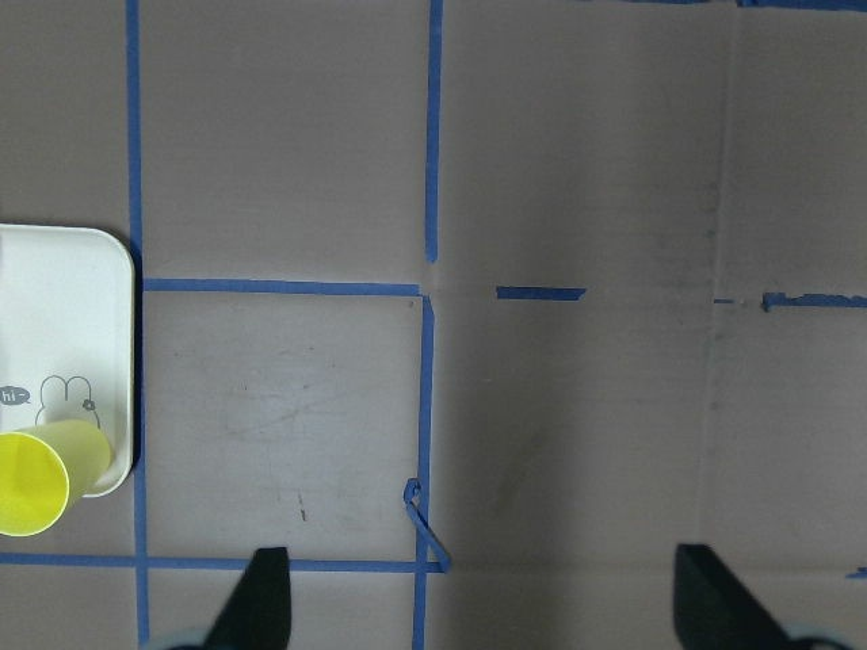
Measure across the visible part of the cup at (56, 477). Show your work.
Actual size ≈ 7.5 cm
Edges: (56, 421), (56, 520)
Apparent size = 520 - 421 = 99 px
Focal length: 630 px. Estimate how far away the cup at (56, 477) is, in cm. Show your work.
Depth = focal length * actual size / apparent size = 630 * 7.5 / 99 = 47.7 cm
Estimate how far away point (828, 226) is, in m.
0.521
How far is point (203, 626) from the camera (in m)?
0.544
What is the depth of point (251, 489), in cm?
53.3
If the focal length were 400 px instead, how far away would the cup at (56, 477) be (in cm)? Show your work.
Depth = focal length * actual size / apparent size = 400 * 7.5 / 99 = 30.3 cm
